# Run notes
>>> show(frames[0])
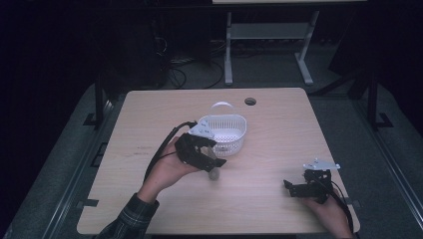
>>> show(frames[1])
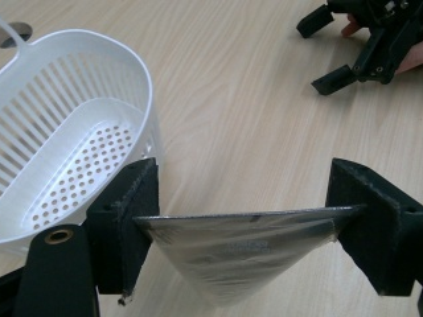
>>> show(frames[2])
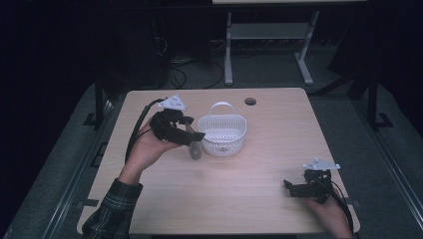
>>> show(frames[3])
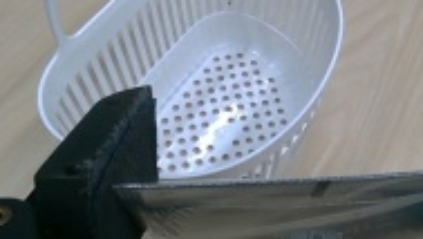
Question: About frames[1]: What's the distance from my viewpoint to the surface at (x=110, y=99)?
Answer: 27.5 centimeters.

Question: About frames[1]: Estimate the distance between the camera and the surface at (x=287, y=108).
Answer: 31.2 centimeters.

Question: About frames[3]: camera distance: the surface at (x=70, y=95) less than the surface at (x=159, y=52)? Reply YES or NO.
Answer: YES.

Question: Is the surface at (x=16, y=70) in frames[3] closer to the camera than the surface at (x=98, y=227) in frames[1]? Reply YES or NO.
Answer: NO.

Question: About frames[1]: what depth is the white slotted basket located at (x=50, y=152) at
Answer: 25.8 centimeters.

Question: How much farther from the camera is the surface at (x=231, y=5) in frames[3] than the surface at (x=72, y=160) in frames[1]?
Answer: 4.9 centimeters.

